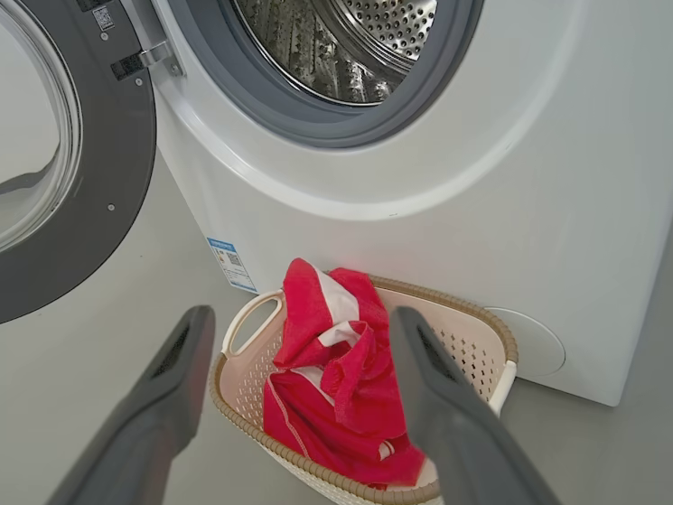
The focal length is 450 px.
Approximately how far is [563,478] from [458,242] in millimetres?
273

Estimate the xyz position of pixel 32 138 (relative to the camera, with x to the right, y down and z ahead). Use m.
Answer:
(-0.328, -0.124, 0.450)

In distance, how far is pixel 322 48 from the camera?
2.562 feet

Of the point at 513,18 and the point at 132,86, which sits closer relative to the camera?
the point at 513,18

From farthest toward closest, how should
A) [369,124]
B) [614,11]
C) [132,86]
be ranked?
[132,86], [369,124], [614,11]

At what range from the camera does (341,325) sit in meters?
0.476

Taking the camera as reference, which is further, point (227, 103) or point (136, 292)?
point (136, 292)

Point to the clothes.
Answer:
(332,374)

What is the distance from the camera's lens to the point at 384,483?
47.7 cm

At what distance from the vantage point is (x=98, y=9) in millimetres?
467

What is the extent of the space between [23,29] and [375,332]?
48.0 cm

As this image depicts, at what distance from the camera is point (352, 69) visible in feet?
2.566

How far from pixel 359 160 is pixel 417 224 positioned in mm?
93

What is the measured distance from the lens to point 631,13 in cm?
28.5

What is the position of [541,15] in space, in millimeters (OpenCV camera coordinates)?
(138, -161, 325)

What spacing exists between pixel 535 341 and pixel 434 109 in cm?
26.8

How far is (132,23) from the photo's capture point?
0.497m

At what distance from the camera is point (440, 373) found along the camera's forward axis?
0.086m
